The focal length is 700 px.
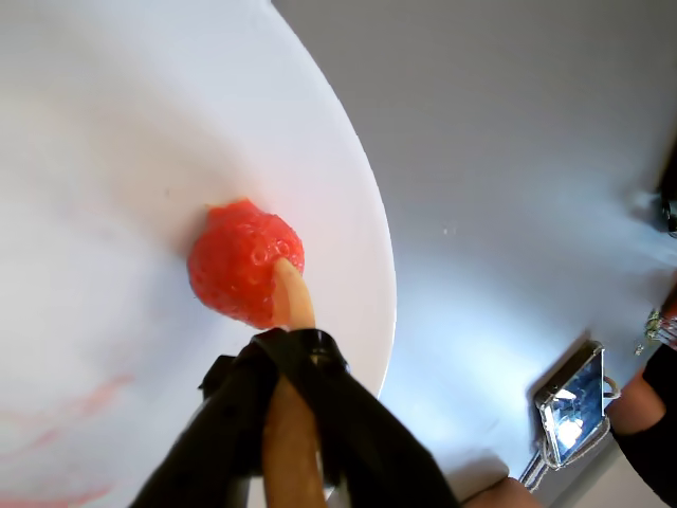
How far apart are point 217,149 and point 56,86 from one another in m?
0.047

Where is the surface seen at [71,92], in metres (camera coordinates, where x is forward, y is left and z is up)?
(0.156, 0.067, 0.037)

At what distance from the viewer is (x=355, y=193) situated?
0.228m

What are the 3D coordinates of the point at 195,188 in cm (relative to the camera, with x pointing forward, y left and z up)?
(18.8, 4.6, 1.7)

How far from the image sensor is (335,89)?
0.203m

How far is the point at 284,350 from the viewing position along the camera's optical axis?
0.413 feet

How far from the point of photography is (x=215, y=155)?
0.615 feet

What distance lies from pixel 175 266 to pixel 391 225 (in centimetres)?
8.4

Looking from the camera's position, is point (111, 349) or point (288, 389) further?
point (111, 349)

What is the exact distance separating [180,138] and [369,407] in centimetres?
10.0

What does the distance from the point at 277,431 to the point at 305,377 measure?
0.40 inches

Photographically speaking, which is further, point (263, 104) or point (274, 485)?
point (263, 104)

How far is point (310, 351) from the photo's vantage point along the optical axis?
12.6 cm

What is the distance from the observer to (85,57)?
0.507 ft

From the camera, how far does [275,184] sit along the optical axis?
20.5 centimetres

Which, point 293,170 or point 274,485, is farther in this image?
point 293,170

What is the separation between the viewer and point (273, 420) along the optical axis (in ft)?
0.376
